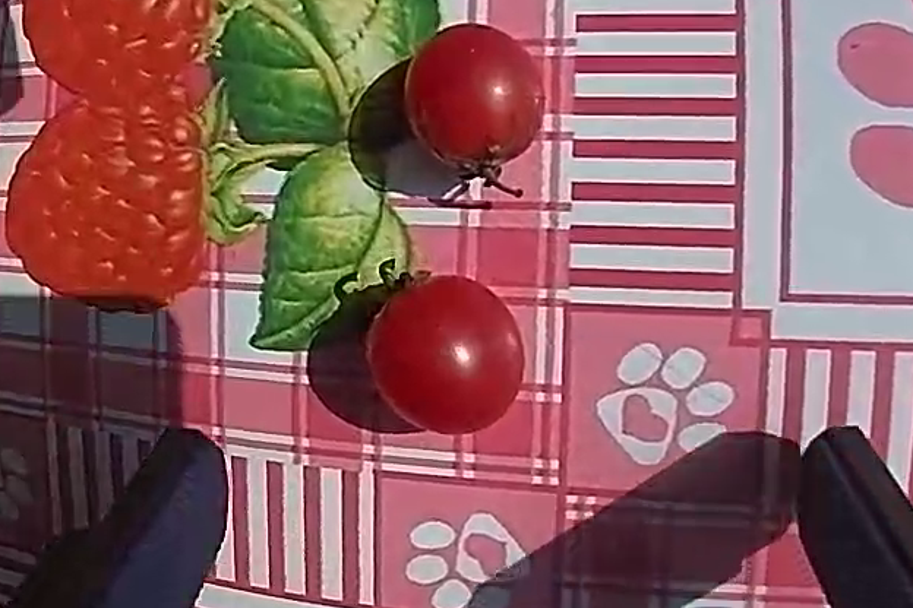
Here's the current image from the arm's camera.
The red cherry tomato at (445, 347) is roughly 2.1 cm across.
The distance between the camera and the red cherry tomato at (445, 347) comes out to 12.0 cm.
